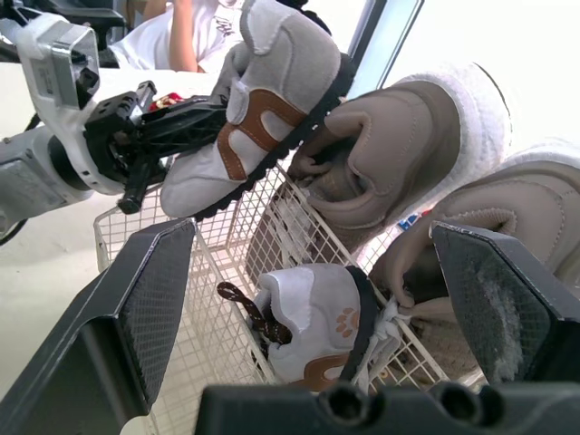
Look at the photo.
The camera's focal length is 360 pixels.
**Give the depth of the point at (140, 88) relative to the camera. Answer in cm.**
approximately 27.6 cm

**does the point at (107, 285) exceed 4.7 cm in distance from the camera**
yes

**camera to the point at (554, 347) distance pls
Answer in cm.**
approximately 6.1 cm

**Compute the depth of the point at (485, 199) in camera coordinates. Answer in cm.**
approximately 15.4 cm

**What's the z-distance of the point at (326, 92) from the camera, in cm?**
approximately 21.7 cm

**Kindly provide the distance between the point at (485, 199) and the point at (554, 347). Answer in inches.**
approximately 4.2 in

